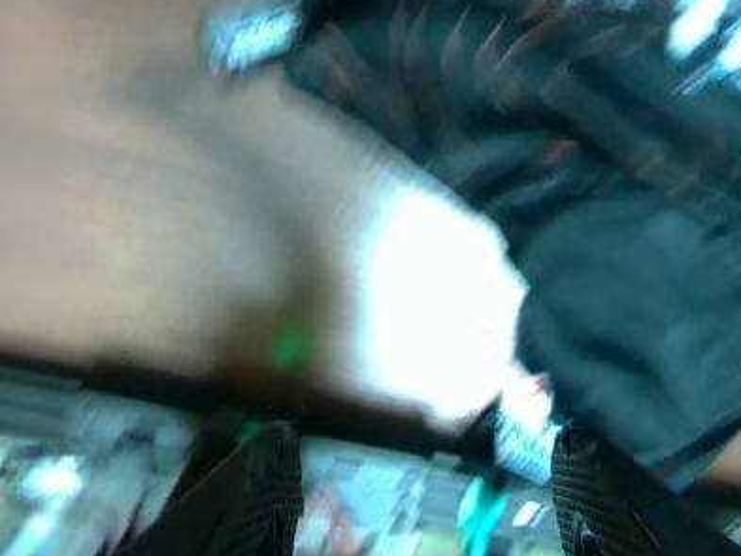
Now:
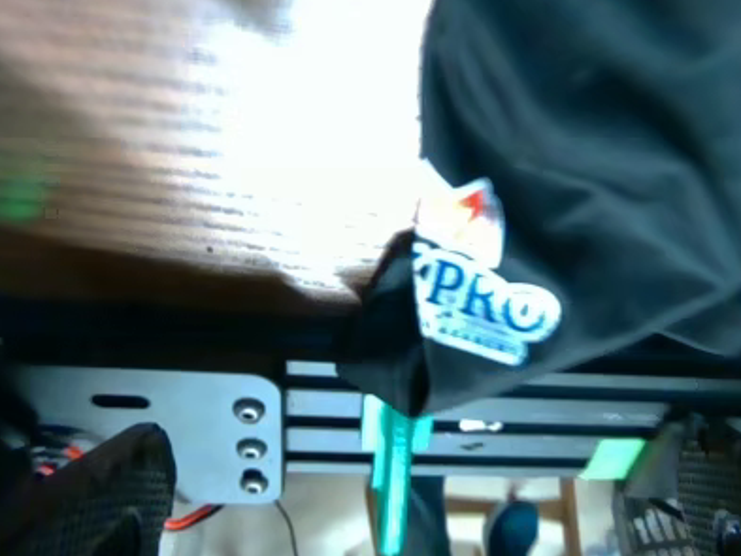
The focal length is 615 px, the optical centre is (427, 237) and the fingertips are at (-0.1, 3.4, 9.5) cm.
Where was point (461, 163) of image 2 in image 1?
[531, 364]
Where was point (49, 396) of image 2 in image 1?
[317, 454]
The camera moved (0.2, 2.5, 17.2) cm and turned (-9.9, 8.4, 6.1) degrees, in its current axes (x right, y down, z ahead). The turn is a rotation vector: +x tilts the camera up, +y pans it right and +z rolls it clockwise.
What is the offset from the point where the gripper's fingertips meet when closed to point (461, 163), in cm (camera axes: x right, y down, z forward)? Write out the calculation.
Same point in image 1: (531, 364)
Lens distortion: small
Corrected for the turn = (531, 364) rotated by (9.9, -8.4, -6.1) degrees = (446, 248)
Shift in y = 248 - 163 = 85 px
Pixels from centre = 248 - 237 = 11 px
Depth = (focal length · move down - pixels from centre · move ahead) / shift = (615 · 2.5 - 11 · 17.2) / 85 = (1537.5 - 189.2) / 85 = 1348.3 / 85 = 15.9 cm
Right of the camera = (x - centre x) · depth / focal length = (461 - 427) · 15.9 / 615 = 0.9 cm
Down from the camera = (y - centre y) · depth / focal length = (163 - 237) · 15.9 / 615 = -1.9 cm
Offset = (right, down, depth) - fingertips = (0.9, -1.9, 15.9) - (-0.1, 3.4, 9.5) = (1.0, -5.3, 6.4) cm
Between the fingers? no
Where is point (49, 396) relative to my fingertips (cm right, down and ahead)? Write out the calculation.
Same point in image 1: (317, 454)
Lens distortion: small
Corrected for the turn = (317, 454) rotated by (9.9, -8.4, -6.1) degrees = (246, 361)
Shift in x = 246 - 49 = 197 px
Pixels from centre = 246 - 427 = -181 px
Depth = (focal length · move right - pixels from centre · move ahead) / shift = (615 · 0.2 - (-181) · 17.2) / 197 = (123 - (-3113.2)) / 197 = 3236.2 / 197 = 16.4 cm
Right of the camera = (x - centre x) · depth / focal length = (49 - 427) · 16.4 / 615 = -10.1 cm
Down from the camera = (y - centre y) · depth / focal length = (396 - 237) · 16.4 / 615 = 4.2 cm
Offset = (right, down, depth) - fingertips = (-10.1, 4.2, 16.4) - (-0.1, 3.4, 9.5) = (-10.0, 0.8, 6.9) cm
Between the fingers? no
